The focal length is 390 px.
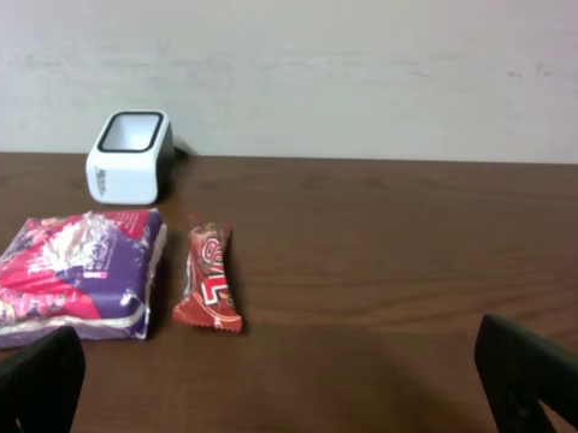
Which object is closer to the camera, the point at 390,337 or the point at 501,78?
the point at 390,337

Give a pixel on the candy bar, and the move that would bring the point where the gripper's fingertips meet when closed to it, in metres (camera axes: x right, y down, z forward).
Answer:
[210, 280], offset (-0.058, 0.017, 0.215)

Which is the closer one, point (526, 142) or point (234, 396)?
point (234, 396)

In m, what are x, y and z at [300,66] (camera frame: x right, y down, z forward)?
(0.015, -0.204, 0.531)

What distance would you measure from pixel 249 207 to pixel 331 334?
0.701ft

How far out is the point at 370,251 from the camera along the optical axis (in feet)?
1.331

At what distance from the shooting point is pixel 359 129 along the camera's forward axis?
57.3 centimetres

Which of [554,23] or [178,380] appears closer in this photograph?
[178,380]

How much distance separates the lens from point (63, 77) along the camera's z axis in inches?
21.77

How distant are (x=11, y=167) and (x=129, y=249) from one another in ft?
1.353

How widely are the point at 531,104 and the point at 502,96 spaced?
4.2 cm

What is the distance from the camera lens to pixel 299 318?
32.7cm

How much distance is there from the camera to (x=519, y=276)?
0.376m

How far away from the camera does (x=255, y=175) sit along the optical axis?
554mm

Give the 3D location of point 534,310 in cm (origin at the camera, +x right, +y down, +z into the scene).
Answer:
(20.7, 8.0, 33.8)

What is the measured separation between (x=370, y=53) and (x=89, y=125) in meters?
0.429

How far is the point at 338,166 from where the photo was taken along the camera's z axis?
0.579m

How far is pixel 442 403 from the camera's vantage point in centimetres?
26.4
